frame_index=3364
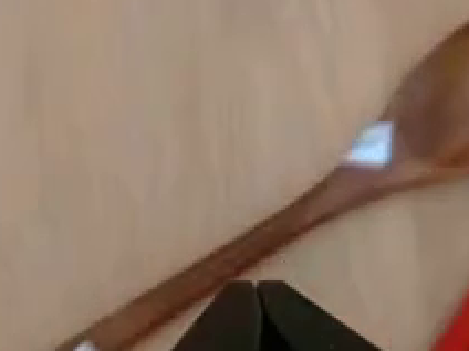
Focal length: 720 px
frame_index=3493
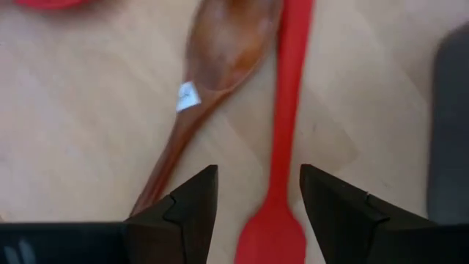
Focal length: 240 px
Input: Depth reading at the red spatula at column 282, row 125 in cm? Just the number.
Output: 12.8
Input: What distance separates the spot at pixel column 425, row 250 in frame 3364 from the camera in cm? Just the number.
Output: 21.8
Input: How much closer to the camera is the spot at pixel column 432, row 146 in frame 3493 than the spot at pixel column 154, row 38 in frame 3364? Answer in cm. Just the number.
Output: 10.8
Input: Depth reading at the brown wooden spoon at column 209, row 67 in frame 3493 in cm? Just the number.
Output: 12.2
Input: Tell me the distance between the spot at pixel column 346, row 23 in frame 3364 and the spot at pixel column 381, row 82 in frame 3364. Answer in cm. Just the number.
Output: 2.3
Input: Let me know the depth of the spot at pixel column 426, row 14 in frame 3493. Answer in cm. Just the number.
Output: 13.0
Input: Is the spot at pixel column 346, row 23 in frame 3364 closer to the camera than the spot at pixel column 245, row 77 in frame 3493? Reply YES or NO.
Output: NO
